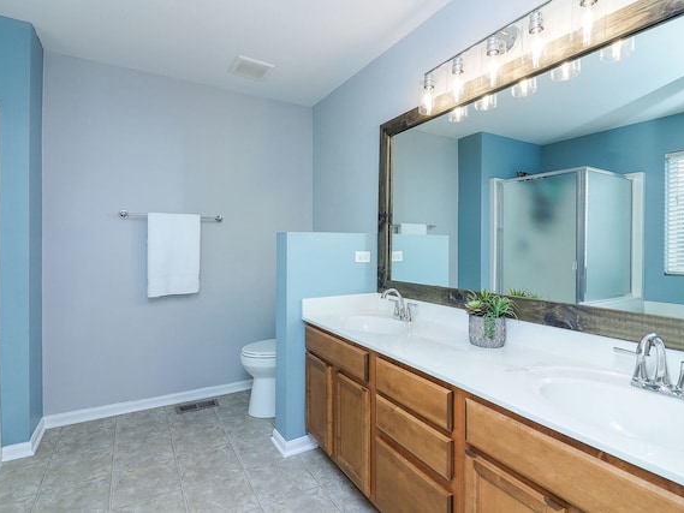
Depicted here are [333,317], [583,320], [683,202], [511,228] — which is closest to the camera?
[683,202]

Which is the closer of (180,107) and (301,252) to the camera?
(301,252)

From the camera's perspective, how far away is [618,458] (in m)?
0.78

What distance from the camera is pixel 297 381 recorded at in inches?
86.9

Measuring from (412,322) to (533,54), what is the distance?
134 centimetres

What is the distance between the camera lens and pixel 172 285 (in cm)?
272

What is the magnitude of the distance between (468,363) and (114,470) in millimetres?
1932

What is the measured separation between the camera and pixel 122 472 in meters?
1.96

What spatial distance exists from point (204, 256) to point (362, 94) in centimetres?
168

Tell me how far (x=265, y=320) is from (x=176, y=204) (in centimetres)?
116

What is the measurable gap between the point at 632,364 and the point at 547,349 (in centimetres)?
29

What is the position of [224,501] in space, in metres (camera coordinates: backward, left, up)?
(-1.75, 0.55, -1.14)

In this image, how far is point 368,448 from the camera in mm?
1629

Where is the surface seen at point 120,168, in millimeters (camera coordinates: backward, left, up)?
(-2625, 1551, 615)

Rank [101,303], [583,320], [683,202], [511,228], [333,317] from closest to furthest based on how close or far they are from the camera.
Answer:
[683,202] → [583,320] → [511,228] → [333,317] → [101,303]

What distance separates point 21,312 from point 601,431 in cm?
271

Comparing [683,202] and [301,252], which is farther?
[301,252]

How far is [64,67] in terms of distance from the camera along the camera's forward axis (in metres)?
2.45

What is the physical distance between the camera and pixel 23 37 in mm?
2103

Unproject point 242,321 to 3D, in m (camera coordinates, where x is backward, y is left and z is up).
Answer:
(-3.09, 0.82, -0.54)

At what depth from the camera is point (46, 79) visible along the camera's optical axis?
2.41 m

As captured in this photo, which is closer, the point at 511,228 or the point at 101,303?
the point at 511,228

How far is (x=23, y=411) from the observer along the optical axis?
6.94 ft
